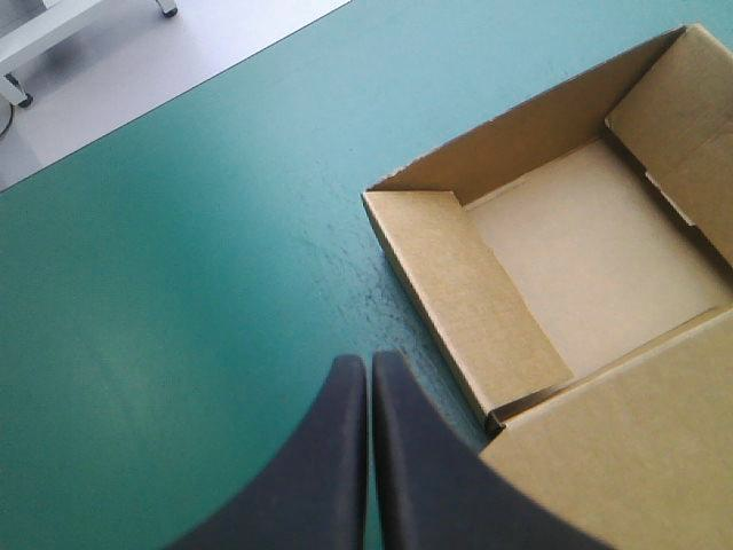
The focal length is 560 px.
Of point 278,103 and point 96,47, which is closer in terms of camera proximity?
point 278,103

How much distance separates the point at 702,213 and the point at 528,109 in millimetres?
153

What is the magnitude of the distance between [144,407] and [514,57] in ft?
1.46

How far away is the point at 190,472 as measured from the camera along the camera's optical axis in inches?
17.06

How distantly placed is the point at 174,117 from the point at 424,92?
0.819ft

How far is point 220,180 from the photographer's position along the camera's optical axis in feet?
1.75

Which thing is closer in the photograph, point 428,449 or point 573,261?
point 428,449

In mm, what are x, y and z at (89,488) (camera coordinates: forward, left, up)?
(440, 209, -186)

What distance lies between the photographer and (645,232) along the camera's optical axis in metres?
0.45

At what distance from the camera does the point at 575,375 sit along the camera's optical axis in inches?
16.32

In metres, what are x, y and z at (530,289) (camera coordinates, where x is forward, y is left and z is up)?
(0.443, -0.131, -0.033)

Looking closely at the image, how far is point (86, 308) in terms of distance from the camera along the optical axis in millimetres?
504

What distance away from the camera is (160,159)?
0.55 m

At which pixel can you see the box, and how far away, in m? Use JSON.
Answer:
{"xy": [572, 262], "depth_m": 0.446}

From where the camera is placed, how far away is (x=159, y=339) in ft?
1.57

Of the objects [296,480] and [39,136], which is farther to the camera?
[39,136]

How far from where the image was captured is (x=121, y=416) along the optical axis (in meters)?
0.46

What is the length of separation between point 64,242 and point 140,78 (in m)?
0.72
